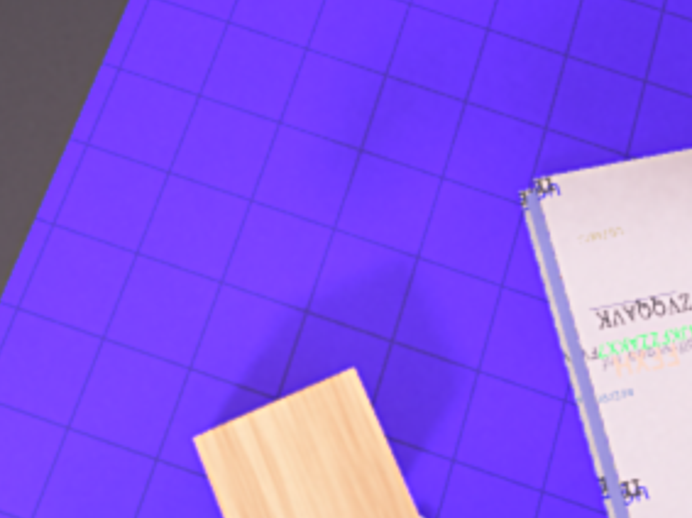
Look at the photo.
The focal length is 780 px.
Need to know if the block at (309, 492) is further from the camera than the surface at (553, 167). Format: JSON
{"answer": false}
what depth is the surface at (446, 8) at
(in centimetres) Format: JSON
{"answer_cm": 24.7}
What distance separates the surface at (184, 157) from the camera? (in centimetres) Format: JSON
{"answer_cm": 22.8}
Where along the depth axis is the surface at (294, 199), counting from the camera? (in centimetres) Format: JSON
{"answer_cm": 23.0}
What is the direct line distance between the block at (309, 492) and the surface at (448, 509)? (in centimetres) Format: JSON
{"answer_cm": 6.8}
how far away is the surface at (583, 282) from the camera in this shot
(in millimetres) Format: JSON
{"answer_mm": 220}
